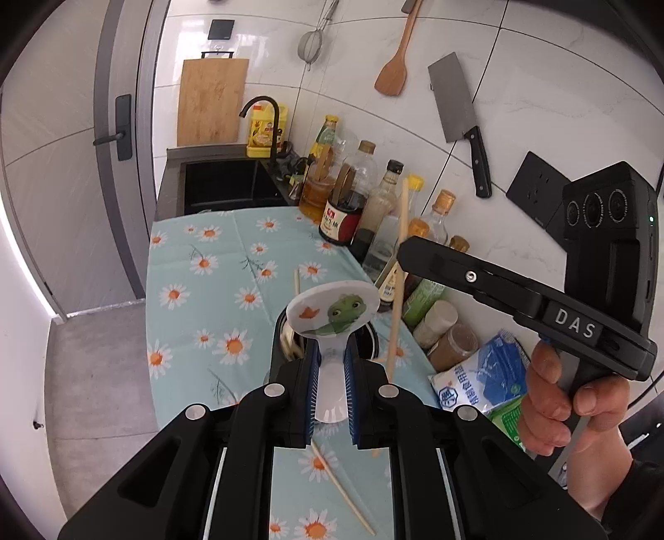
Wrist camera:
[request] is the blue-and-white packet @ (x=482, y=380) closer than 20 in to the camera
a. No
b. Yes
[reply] b.
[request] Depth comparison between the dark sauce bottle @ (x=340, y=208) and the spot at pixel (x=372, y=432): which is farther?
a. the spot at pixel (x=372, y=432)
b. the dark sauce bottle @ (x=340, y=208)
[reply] b.
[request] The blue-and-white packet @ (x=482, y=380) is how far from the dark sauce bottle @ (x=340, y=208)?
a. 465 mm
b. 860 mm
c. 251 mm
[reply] a.
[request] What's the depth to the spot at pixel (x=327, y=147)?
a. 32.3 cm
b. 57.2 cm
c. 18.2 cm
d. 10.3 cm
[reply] b.
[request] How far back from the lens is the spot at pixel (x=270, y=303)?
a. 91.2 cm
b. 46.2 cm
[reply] b.
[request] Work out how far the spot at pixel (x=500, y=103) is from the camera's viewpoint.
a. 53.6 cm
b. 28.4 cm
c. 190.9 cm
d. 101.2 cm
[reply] b.
